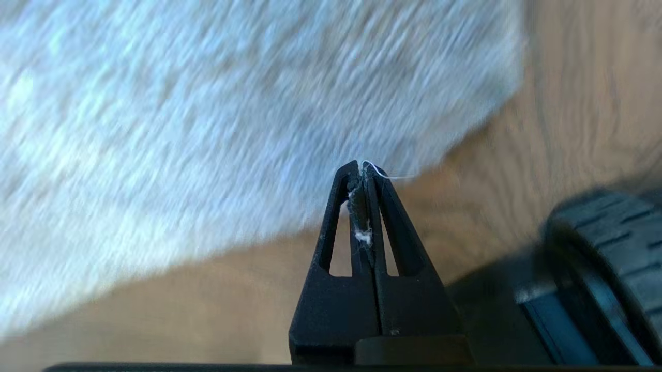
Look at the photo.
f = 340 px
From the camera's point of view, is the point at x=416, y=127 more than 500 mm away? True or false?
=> False.
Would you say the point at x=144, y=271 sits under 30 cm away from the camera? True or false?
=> True.
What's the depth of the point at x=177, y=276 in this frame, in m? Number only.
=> 0.256
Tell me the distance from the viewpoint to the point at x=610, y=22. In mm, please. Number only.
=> 175
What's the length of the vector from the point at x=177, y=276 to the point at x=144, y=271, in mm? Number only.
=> 23
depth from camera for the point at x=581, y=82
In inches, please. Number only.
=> 8.0
